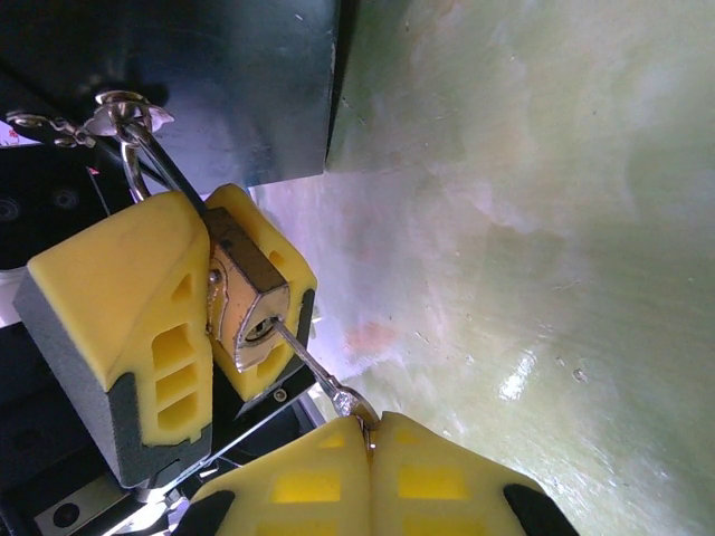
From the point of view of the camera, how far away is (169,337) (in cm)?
9.5

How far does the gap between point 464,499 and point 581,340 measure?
44 mm

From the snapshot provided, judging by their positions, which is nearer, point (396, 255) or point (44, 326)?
point (44, 326)

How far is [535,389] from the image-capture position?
104mm

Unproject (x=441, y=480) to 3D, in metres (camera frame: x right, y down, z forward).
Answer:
(0.013, 0.035, 0.072)

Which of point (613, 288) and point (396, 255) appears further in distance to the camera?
point (396, 255)

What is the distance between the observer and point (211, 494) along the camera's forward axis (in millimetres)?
63

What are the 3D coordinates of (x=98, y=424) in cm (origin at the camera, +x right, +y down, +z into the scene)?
(-6.0, 3.6, 9.9)

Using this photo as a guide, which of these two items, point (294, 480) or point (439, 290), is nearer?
point (294, 480)

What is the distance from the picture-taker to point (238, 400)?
5.31 inches

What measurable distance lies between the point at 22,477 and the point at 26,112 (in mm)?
95

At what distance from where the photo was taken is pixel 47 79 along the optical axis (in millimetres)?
100

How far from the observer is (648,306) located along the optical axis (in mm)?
73

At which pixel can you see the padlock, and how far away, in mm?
[240, 302], 89 mm

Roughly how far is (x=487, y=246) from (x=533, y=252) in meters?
0.017

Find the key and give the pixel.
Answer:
(318, 374)

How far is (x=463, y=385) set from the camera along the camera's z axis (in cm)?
13.7

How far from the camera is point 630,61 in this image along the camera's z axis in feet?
0.223

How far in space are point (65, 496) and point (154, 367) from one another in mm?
62
